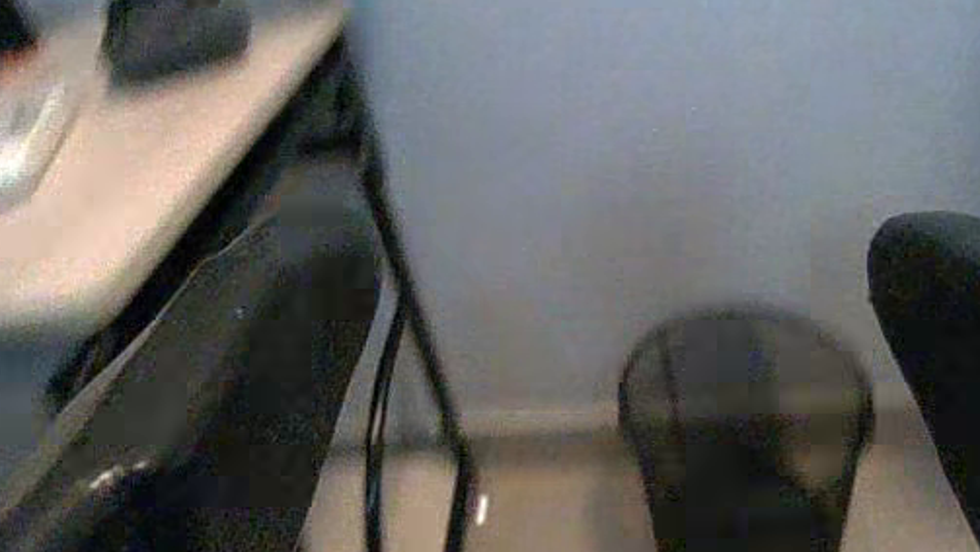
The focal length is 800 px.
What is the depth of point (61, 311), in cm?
35.0
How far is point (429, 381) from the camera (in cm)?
88.6
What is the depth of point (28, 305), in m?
0.350
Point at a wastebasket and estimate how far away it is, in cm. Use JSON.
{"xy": [747, 476], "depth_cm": 92.2}
